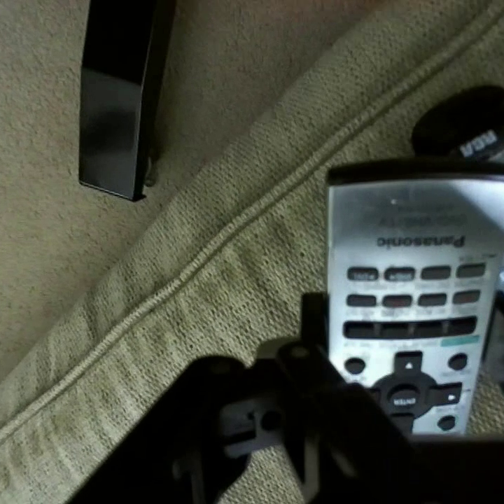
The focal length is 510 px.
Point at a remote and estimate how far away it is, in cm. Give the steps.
Location: (418, 211)
Edges: (328, 296), (494, 296)
Apparent size = 494 - 328 = 166 px
True size ~ 4.8 cm
Distance from the camera = focal length * true size / apparent size = 510 * 4.8 / 166 = 14.7 cm
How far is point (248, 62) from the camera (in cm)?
67.7
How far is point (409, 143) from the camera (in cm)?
23.6
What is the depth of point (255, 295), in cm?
26.0
